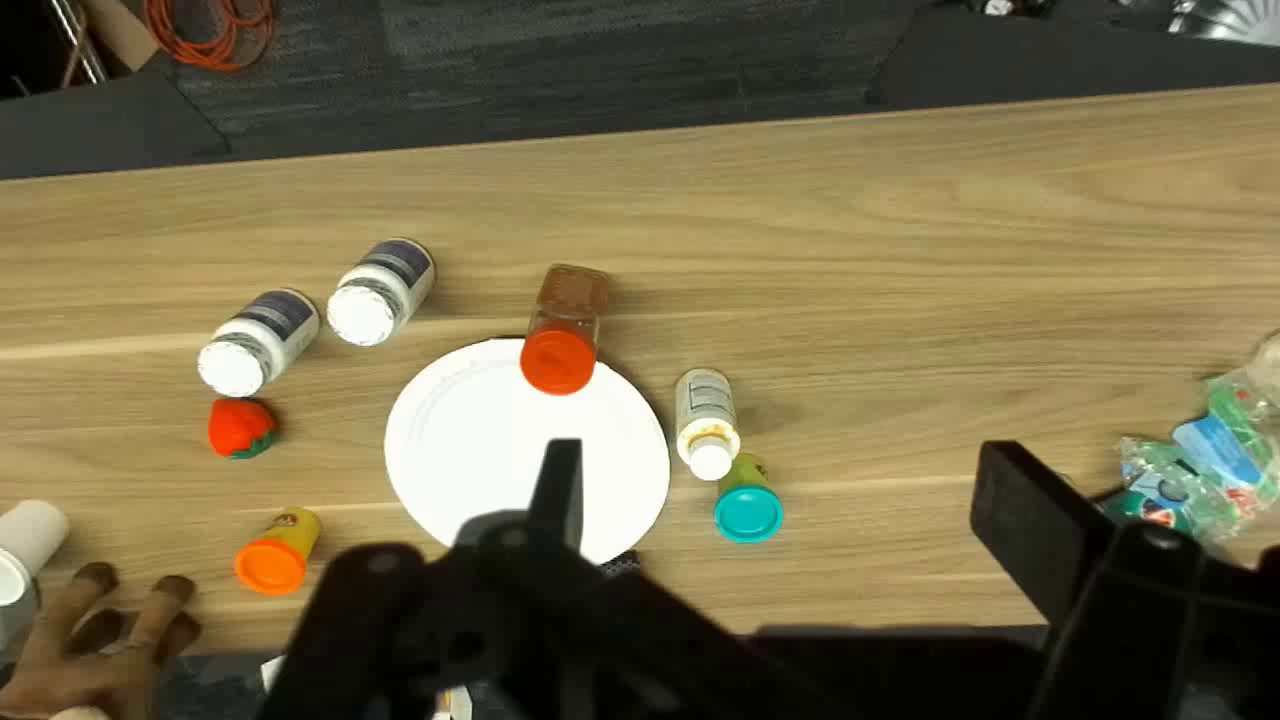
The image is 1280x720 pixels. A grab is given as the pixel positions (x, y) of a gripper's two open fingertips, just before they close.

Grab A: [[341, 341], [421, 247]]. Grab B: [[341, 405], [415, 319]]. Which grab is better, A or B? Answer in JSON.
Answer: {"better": "A", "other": "finger_hits_object"}

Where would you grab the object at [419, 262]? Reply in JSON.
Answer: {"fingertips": [[335, 259], [422, 328]]}

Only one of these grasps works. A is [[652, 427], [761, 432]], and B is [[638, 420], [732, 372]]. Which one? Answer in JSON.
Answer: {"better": "A", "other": "misses"}

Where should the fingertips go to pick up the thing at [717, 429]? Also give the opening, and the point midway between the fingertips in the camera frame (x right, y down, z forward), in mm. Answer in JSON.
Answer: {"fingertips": [[661, 435], [752, 427]], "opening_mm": 61, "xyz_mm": [43, 45, 490]}

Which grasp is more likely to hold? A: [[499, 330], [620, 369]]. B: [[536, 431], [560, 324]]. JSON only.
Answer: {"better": "A", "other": "finger_hits_object"}

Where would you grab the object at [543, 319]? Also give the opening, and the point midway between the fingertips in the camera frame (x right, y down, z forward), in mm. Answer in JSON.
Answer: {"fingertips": [[511, 327], [613, 355]], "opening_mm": 64, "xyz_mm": [-49, -14, 448]}

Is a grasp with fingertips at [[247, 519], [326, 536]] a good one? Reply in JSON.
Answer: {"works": true}

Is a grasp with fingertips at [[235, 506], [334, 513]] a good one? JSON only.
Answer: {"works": false, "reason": "slips"}

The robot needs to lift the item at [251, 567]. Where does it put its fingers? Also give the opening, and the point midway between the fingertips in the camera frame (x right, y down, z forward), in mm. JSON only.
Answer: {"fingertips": [[243, 523], [326, 564]], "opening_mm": 72, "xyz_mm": [-291, 147, 599]}

